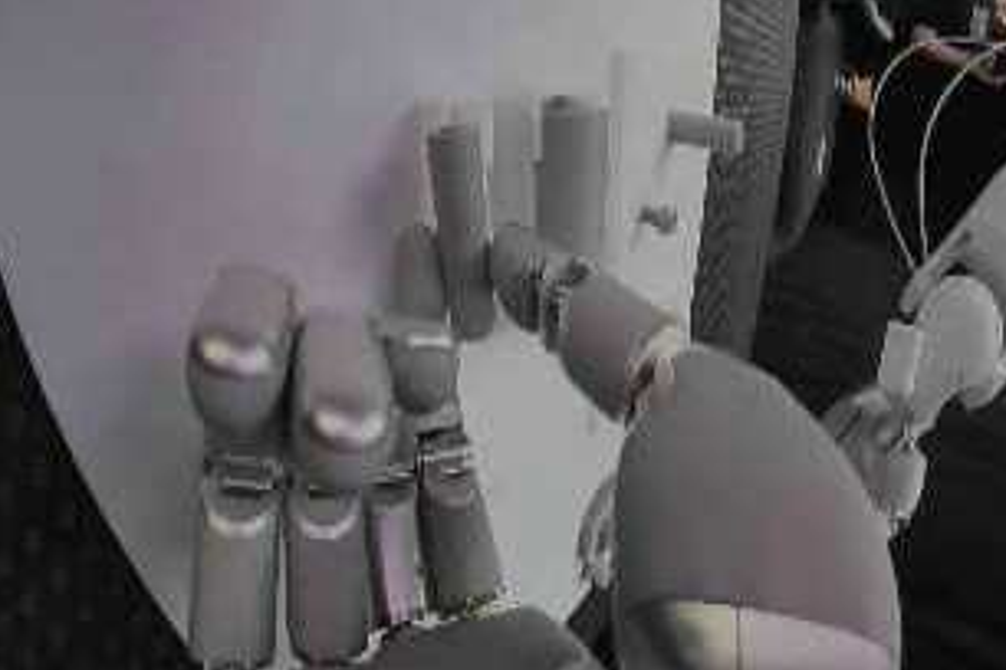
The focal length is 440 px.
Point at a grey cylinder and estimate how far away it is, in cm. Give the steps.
Pixel: (570, 185)
Opposite edges: (537, 178), (606, 182)
Size in pixels = √((606 − 537)² + (182 − 178)²) = 69 px
True size ≈ 2.4 cm
Distance from the camera = focal length × true size ÷ size in pixels = 440 × 2.4 ÷ 69 = 15.3 cm
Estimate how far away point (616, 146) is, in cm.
20.2
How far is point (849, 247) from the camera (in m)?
2.01
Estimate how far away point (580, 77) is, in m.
0.17
